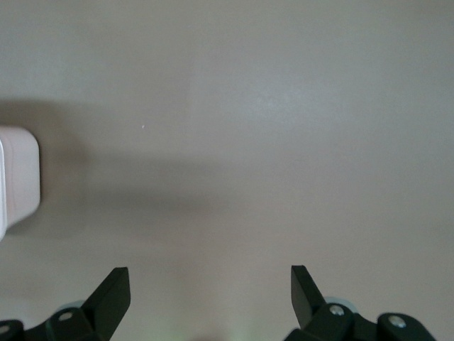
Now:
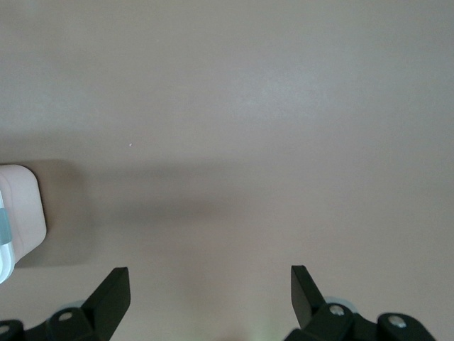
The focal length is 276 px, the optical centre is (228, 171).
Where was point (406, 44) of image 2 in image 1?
[429, 73]
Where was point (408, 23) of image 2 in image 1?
[434, 53]
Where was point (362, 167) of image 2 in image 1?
[367, 185]
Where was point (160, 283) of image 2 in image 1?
[149, 272]
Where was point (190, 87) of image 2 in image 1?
[213, 78]
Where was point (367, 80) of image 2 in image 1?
[387, 102]
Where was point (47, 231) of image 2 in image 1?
[41, 202]
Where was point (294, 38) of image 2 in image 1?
[323, 48]
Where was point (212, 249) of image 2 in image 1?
[207, 244]
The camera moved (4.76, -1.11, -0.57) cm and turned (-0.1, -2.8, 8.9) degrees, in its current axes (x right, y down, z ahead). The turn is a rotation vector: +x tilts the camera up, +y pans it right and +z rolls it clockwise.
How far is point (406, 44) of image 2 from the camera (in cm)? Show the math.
Same point in image 1: (429, 73)
Lens distortion: small
With the camera's turn undone = (429, 73) rotated by (0.1, 2.8, -8.9) degrees = (432, 37)
Shift in x = 432 - 406 = 26 px
Pixels from centre = 432 - 228 = 204 px
Depth = (focal length * move right - pixels from centre * move ahead) / shift = (276 * 4.76 - 204 * (-0.57)) / 26 = (1313.76 - (-116.28)) / 26 = 1430.04 / 26 = 55.0 cm
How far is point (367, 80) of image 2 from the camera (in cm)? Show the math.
Same point in image 1: (387, 102)
Lens distortion: small
With the camera's turn undone = (387, 102) rotated by (0.1, 2.8, -8.9) degrees = (392, 74)
Shift in x = 392 - 367 = 25 px
Pixels from centre = 392 - 228 = 164 px
Depth = (focal length * move right - pixels from centre * move ahead) / shift = (276 * 4.76 - 164 * (-0.57)) / 25 = (1313.76 - (-93.48)) / 25 = 1407.24 / 25 = 56.3 cm
